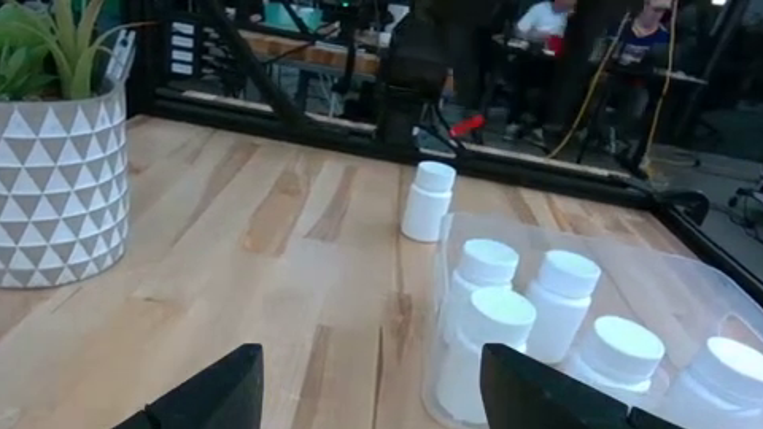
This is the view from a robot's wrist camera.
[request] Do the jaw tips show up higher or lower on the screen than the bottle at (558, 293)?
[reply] lower
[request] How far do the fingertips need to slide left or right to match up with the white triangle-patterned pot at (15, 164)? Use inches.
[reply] 7.9 in left
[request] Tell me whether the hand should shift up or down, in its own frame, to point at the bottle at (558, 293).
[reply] down
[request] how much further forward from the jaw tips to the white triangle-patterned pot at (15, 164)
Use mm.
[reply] 209 mm
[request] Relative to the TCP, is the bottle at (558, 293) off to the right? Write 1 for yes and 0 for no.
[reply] 1
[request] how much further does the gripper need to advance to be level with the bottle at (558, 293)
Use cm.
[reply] 20.6 cm
